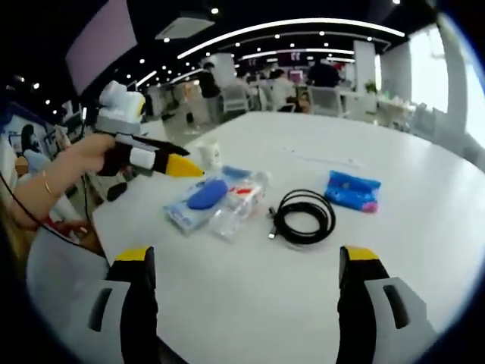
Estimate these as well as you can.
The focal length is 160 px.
the bag at (182, 215) distance from lens: 311 mm.
the thin white strip at (325, 161) distance from lens: 438 mm.
the packet at (352, 189) distance from lens: 297 mm.
